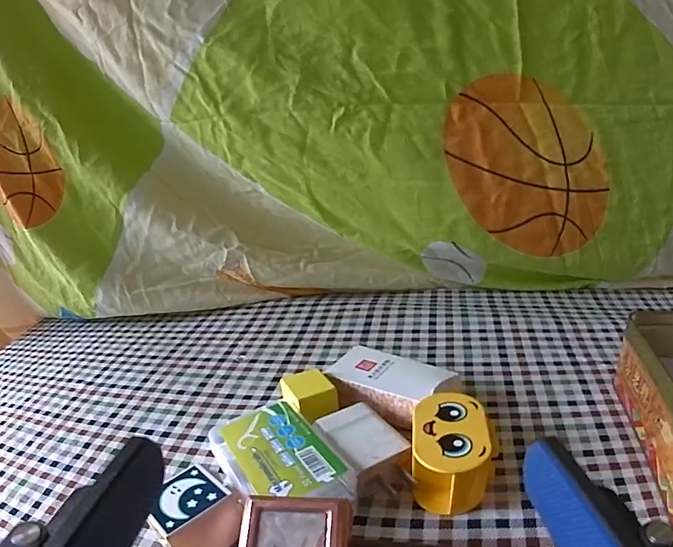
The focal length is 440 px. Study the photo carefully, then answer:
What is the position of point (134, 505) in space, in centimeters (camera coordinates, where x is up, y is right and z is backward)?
(-5.2, -4.7, -8.2)

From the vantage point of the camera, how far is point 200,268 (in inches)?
16.40

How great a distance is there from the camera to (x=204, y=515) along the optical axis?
0.16 metres

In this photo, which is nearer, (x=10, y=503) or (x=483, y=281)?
(x=10, y=503)

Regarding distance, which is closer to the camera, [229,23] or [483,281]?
[229,23]

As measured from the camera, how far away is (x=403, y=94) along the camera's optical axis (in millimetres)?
327

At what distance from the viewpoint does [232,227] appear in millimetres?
405

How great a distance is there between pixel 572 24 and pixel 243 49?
0.28m

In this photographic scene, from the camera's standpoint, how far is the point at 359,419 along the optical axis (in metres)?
0.23

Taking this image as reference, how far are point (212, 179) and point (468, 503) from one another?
1.114ft

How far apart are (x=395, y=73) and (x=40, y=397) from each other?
1.318ft

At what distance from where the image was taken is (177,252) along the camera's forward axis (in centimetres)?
41.0

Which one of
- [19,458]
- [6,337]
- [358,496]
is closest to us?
[358,496]

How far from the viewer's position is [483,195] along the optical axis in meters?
0.35

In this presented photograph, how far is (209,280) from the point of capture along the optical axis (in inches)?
16.60

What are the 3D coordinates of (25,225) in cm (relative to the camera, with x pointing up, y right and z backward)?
(6.0, -33.1, -37.9)

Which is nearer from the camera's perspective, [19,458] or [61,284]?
[19,458]

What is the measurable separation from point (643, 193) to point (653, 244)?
5.4 cm

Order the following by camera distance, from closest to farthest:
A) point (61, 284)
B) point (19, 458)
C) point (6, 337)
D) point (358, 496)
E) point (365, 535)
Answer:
1. point (365, 535)
2. point (358, 496)
3. point (19, 458)
4. point (61, 284)
5. point (6, 337)

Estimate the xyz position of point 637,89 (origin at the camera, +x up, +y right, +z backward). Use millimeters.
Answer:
(172, 265, -297)

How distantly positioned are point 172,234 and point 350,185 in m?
0.18

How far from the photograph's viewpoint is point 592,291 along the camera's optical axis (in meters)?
0.39

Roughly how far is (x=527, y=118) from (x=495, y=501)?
0.29 m
